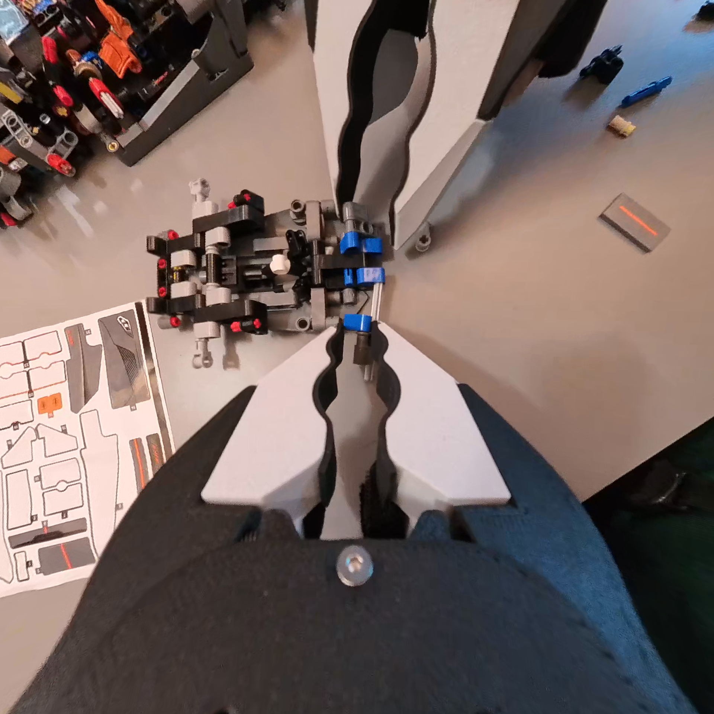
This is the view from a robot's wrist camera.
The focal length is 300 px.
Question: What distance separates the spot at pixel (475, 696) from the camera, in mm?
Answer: 37 mm

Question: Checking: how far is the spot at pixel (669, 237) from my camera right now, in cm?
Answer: 16.2 cm

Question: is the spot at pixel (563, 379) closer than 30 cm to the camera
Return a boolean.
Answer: true

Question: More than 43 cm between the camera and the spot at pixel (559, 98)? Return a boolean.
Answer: false

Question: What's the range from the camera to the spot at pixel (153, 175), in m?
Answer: 0.187 m

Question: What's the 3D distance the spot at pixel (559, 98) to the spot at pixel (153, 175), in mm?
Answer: 247 mm

